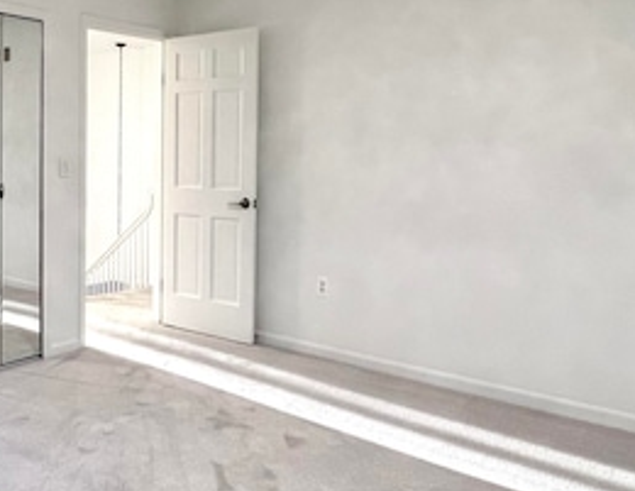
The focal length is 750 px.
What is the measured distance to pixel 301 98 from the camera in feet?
15.5

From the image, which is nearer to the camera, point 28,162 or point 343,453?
point 343,453

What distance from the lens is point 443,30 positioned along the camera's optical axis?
13.9 feet

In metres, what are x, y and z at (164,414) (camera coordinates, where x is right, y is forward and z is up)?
(-0.73, 3.51, -0.80)

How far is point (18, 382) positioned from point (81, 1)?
231cm

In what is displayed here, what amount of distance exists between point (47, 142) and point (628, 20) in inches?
117

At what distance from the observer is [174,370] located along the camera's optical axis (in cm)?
426

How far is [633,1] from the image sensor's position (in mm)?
3744

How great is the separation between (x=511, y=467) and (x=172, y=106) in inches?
124

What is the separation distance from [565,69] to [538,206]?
0.66 m

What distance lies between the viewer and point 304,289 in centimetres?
482

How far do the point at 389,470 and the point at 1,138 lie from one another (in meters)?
2.66

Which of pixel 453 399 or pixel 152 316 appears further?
pixel 152 316

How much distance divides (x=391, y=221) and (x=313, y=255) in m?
0.56

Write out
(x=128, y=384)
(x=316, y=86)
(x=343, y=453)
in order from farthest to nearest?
1. (x=316, y=86)
2. (x=128, y=384)
3. (x=343, y=453)

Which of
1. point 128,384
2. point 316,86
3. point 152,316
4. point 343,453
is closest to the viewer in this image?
point 343,453

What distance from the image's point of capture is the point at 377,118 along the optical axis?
4.48m

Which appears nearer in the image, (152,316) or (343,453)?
(343,453)

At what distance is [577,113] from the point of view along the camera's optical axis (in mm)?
3925

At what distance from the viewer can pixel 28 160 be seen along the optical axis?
4112 mm

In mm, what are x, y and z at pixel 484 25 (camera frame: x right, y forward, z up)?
(803, 4124, 1125)

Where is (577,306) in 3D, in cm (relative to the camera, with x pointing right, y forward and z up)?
(118, 400, -29)

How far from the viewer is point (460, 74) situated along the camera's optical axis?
4.21 metres
